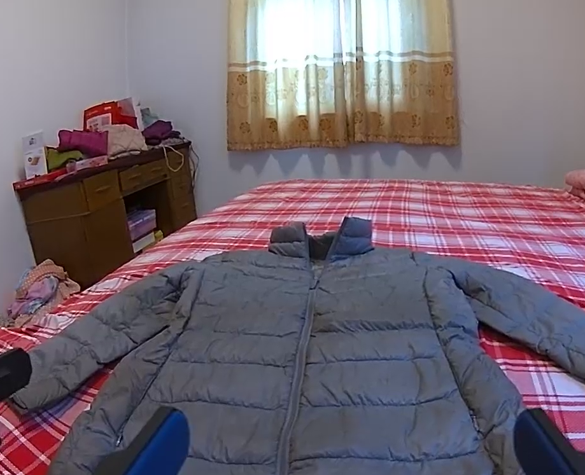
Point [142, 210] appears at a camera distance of 248.0 cm.
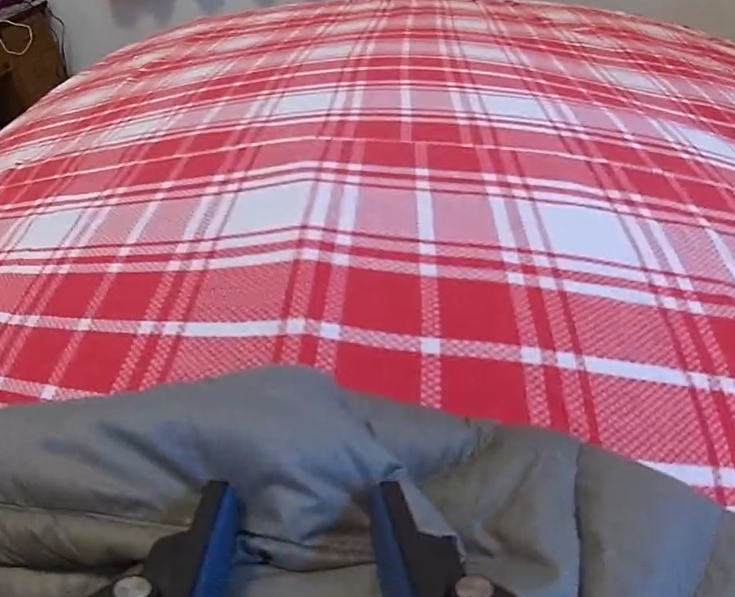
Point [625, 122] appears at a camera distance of 33.2 cm.
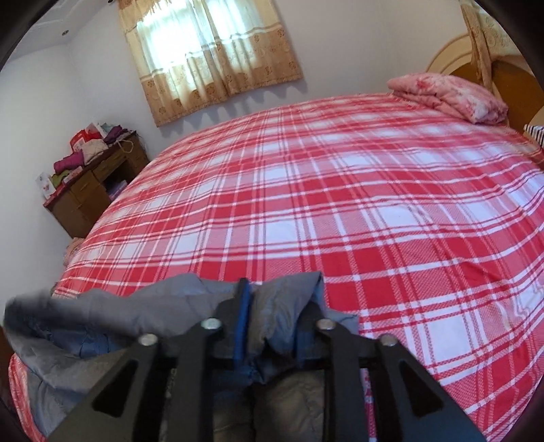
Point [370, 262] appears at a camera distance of 21.3 cm.
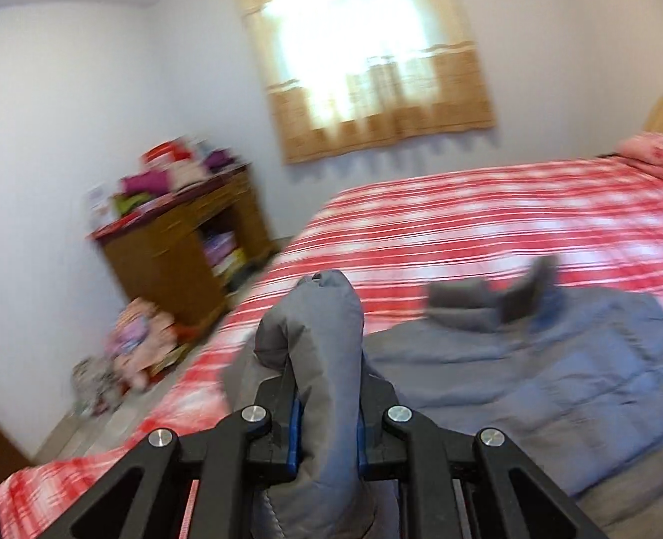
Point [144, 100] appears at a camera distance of 184.1 cm.
